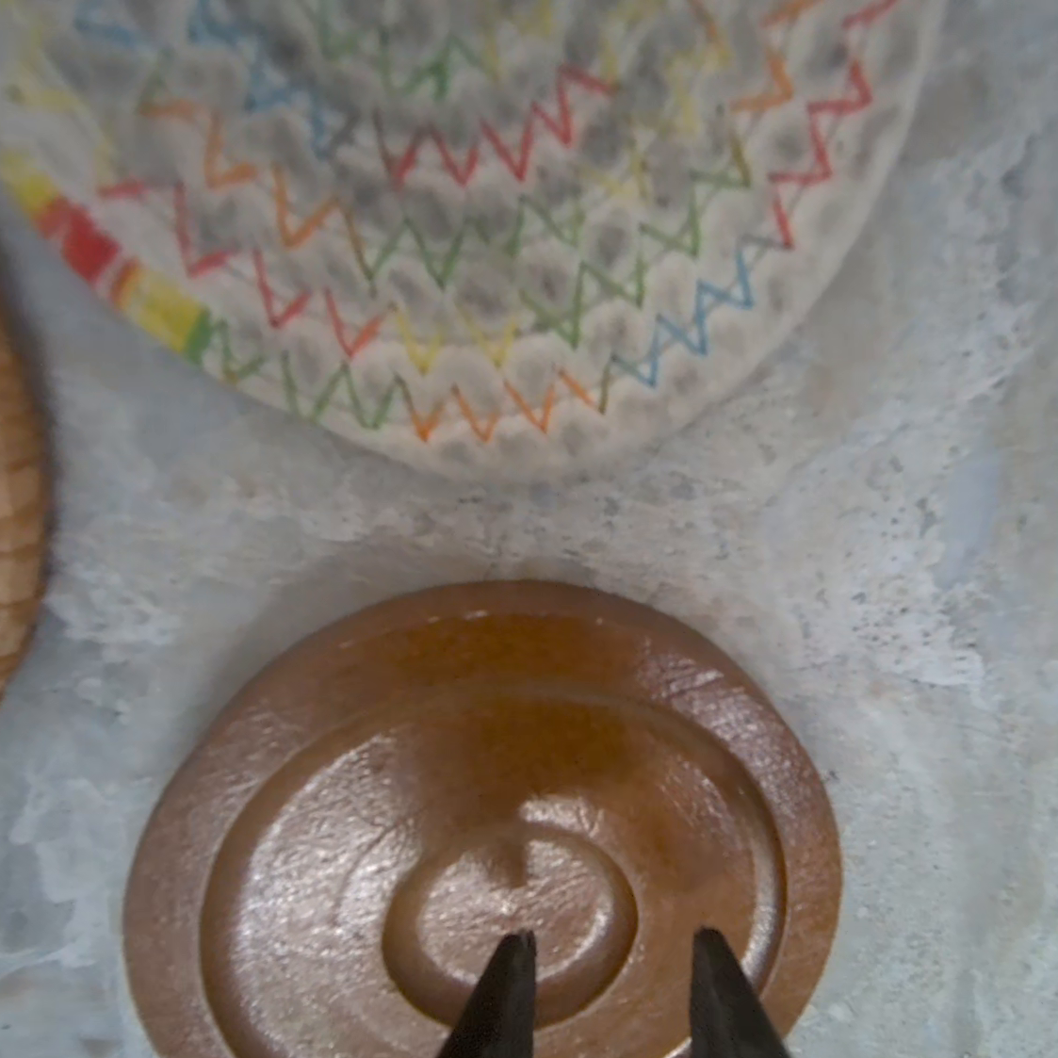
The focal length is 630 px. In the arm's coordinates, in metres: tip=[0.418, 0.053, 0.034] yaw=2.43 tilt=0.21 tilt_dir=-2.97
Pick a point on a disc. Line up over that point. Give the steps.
Disc: at (483, 785)
Spot straight below the gripper: (600, 907)
Error right in the image ≈ -0.017 m
Error up in the image ≈ 0.023 m
Image right, in the arm's axes = (cos(yaw), sin(yaw)) = (cos(2.43), sin(2.43)) = (-0.757, 0.653)
Image up, in the arm's axes = (-sin(yaw), cos(yaw)) = (-0.653, -0.757)
Move = error right × image right + error up × image up = -0.017 × (-0.757, 0.653) + 0.023 × (-0.653, -0.757) = (-0.002, -0.029) m
Goal = tip + move = (0.418, 0.053) + (-0.002, -0.029) = (0.416, 0.024) m
Length of the move = √((-0.002)² + (-0.029)²) = 0.029 m
Lined up to begin with (within 0.02 m)? 0.029 ≥ 0.02, so no
